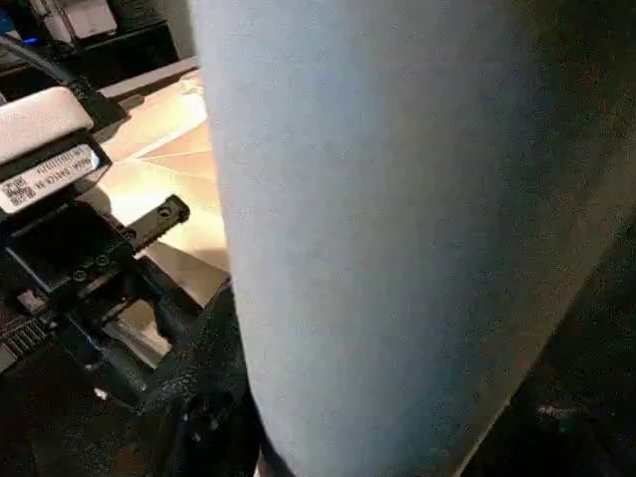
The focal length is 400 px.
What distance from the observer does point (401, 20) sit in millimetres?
34

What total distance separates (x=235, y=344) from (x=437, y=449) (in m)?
0.043

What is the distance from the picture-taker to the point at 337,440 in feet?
0.215

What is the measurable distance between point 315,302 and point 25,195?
179 millimetres

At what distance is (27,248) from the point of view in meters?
0.194

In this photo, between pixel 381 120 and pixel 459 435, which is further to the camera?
pixel 459 435

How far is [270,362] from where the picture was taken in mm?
64

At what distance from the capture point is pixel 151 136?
0.459 metres

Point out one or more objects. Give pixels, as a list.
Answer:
- white label (47, 177)

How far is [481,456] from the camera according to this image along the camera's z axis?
75 millimetres

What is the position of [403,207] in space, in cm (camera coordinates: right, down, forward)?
(0.9, -0.3, 4.2)

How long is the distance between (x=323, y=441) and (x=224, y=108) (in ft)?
0.180

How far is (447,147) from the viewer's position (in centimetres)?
3.8

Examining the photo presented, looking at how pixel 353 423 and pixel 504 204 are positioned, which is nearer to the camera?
pixel 504 204

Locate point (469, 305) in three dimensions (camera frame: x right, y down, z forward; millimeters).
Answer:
(19, 8, 49)

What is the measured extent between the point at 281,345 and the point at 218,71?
3.9 cm

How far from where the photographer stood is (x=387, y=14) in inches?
1.35
